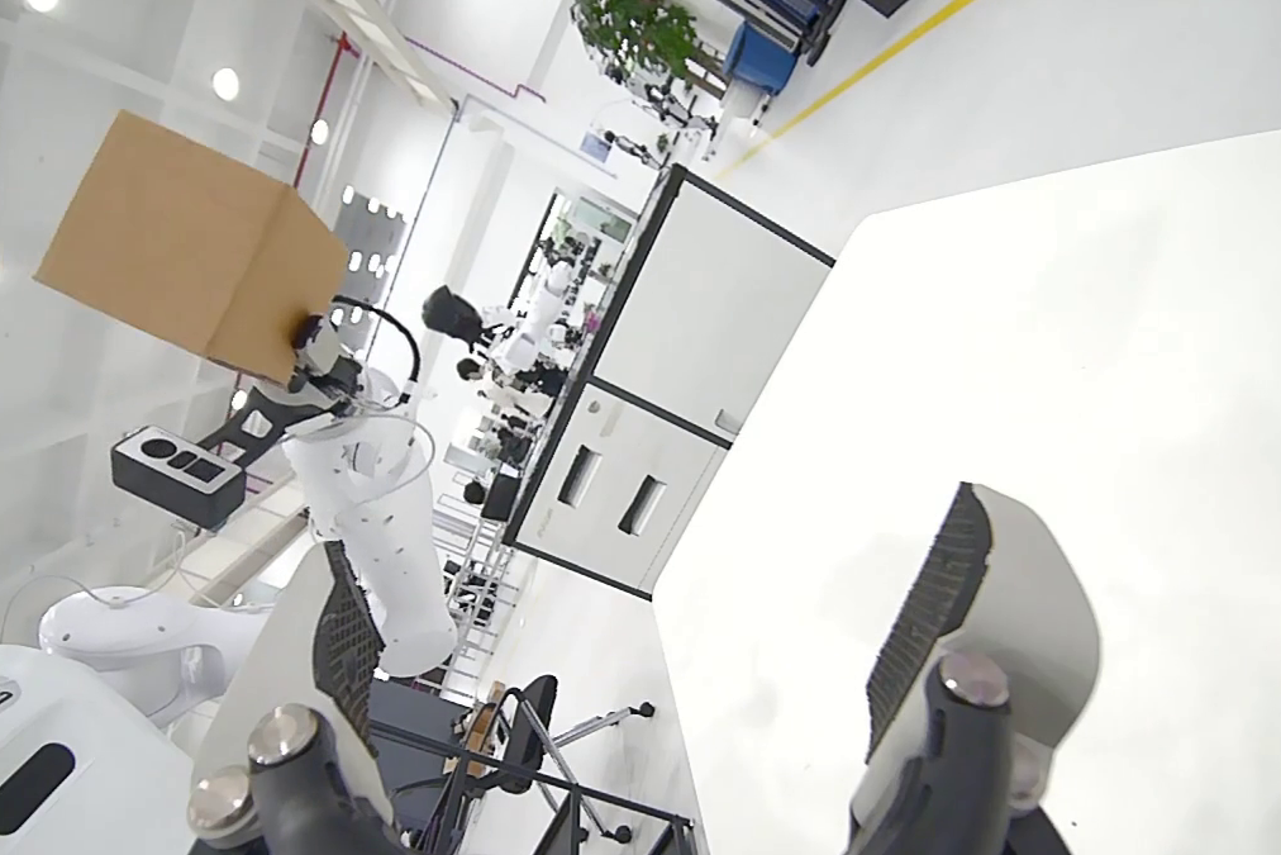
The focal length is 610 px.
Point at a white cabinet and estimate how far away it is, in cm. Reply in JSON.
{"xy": [628, 464], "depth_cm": 111.0}
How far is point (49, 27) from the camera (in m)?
2.75
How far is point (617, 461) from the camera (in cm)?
110.7
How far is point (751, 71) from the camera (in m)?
3.87
